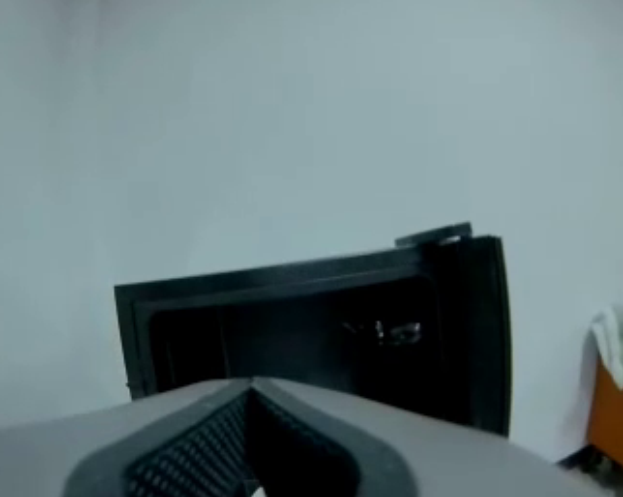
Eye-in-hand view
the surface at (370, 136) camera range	0.861 metres
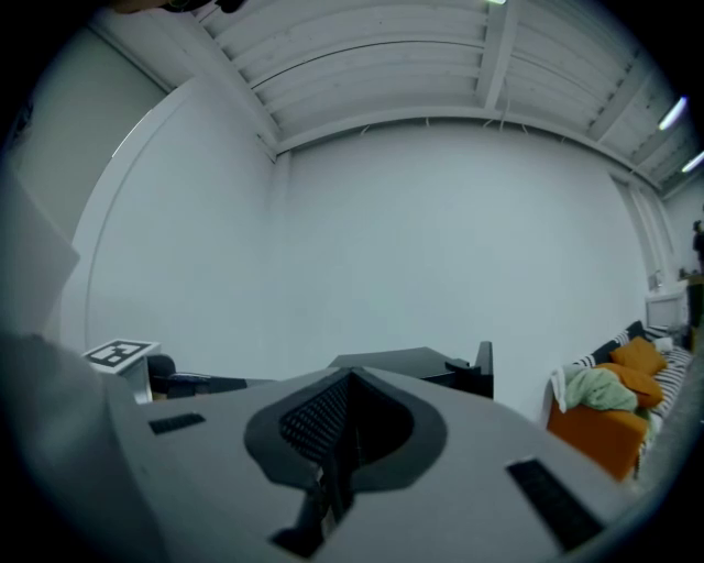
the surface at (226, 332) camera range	0.738 metres
